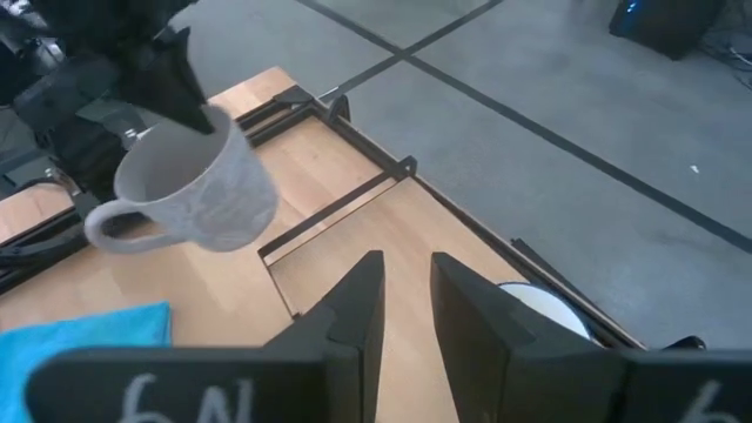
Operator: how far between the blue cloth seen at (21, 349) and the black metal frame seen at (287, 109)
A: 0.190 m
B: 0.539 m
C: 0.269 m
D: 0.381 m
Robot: B
